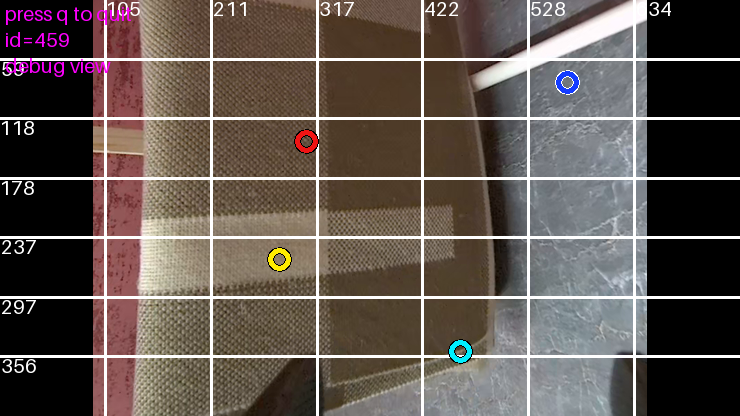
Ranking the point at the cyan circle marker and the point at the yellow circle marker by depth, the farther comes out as the point at the cyan circle marker.
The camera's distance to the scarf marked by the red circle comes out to 258 mm.
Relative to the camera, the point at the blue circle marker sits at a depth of 289 mm.
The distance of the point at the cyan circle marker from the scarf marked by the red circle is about 144 mm.
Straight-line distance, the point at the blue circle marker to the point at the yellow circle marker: 204 mm.
